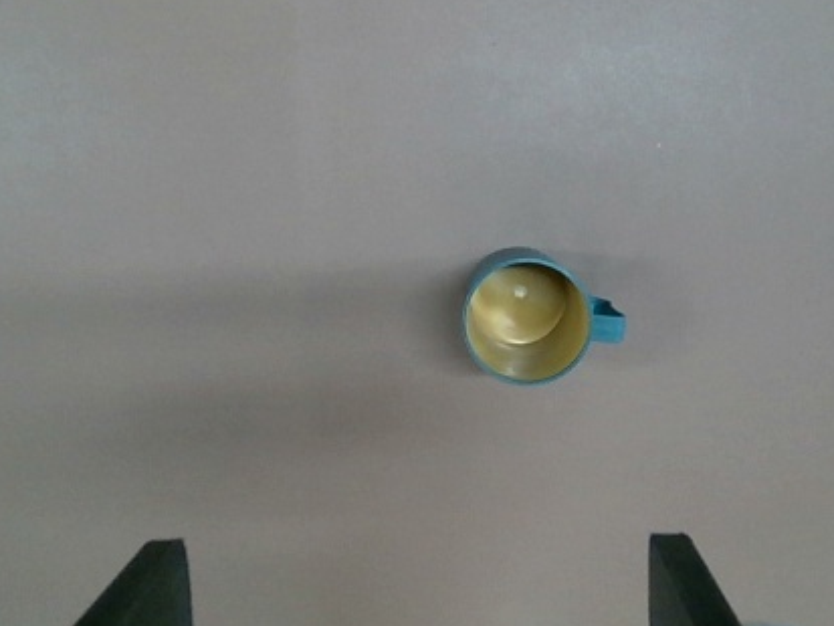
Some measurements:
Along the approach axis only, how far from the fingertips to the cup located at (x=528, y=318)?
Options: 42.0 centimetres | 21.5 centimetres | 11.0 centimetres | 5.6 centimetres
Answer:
42.0 centimetres
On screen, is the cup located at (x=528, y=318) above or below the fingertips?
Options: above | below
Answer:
above
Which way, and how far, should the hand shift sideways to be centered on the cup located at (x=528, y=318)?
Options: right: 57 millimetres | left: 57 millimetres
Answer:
right: 57 millimetres
